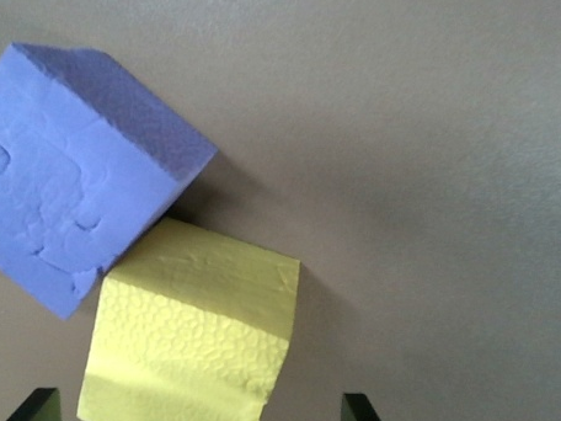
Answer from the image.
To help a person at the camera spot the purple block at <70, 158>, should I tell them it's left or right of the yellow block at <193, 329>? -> left
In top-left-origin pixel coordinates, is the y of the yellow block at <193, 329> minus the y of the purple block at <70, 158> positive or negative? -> positive
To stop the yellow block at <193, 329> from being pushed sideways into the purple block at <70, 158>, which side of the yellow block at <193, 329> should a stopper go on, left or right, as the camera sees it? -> left
